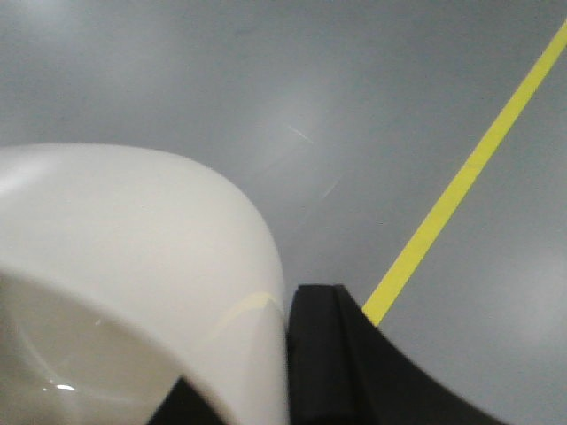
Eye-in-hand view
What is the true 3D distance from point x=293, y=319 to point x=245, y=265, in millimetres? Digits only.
17
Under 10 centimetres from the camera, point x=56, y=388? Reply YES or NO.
NO
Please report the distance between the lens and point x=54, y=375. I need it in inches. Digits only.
5.8
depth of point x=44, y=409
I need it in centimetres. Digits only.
14.6
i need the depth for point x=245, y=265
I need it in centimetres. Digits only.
10.6
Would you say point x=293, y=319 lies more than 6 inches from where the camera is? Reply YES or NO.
NO
